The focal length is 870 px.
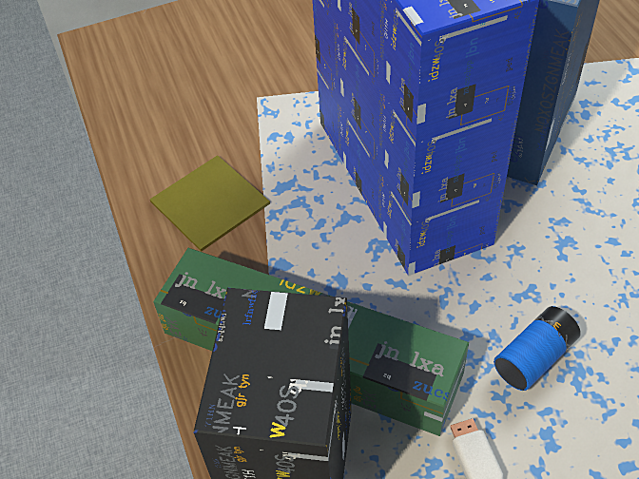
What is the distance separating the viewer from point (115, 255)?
1557mm

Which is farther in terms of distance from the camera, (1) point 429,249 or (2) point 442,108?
(1) point 429,249

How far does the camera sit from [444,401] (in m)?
0.482

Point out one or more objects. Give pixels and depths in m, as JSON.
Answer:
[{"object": "box", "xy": [277, 388], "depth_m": 0.397}, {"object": "battery", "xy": [536, 348], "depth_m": 0.515}, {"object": "tile", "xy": [209, 202], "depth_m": 0.624}]

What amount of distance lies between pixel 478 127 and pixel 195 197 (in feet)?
0.748

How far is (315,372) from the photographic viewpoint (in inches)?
15.80

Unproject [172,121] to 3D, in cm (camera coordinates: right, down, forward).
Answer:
(-11.5, -9.3, 68.1)

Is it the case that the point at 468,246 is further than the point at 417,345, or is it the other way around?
the point at 468,246

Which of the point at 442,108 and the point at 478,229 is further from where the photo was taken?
the point at 478,229

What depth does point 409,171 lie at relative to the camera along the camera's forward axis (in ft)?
1.660

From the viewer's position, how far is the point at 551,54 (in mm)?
532

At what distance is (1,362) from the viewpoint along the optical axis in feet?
4.699

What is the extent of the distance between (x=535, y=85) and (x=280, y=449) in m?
0.296

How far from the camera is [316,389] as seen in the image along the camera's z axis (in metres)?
0.396

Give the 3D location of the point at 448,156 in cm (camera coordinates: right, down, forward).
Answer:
(7.3, -4.7, 49.9)

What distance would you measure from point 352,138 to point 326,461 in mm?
267

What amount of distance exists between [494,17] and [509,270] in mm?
202

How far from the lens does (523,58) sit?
1.513 feet
